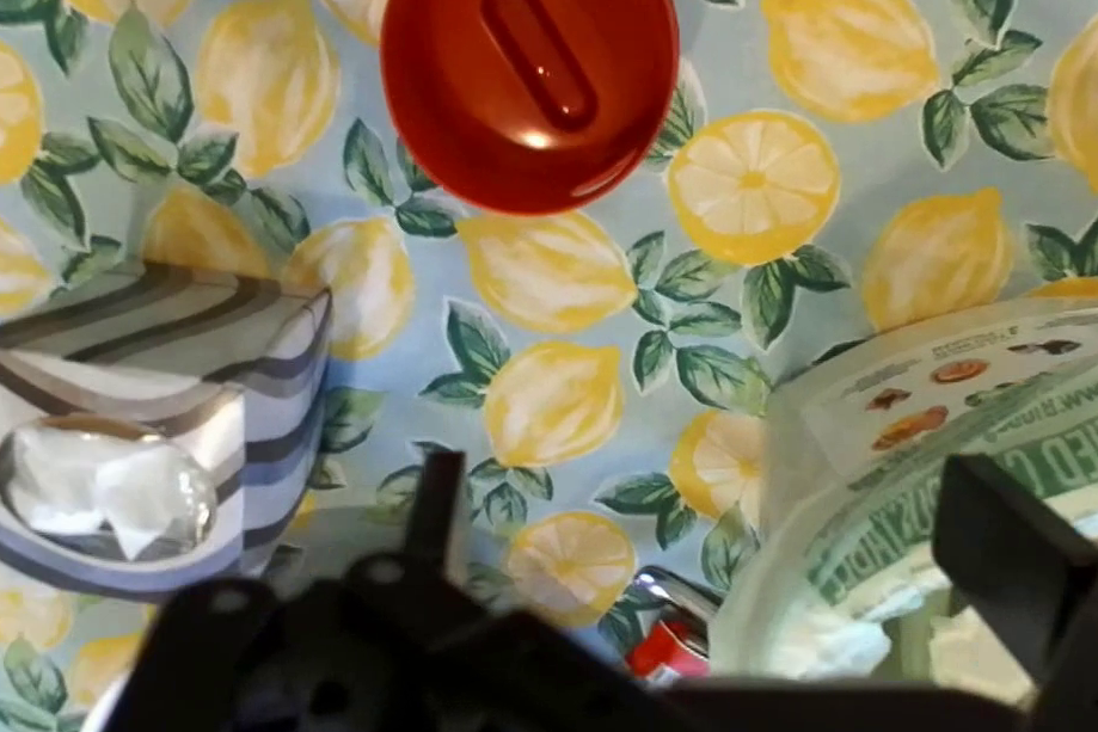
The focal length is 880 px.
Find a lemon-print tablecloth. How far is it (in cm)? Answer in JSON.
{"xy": [850, 49], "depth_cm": 39.7}
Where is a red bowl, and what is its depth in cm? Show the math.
Location: (528, 87)
Opposite edges: (384, 85), (675, 85)
Span in pixels = 675 - 384 = 291 px
Physical span ≈ 12.7 cm
Depth = focal length · physical span / span in pixels = 880 · 12.7 / 291 = 38.4 cm
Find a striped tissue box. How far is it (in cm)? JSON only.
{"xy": [134, 395], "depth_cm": 33.4}
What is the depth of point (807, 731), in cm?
8.9
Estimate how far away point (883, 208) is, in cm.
42.4
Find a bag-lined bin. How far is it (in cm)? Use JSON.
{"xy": [872, 395], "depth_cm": 37.3}
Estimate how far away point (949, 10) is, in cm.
38.8
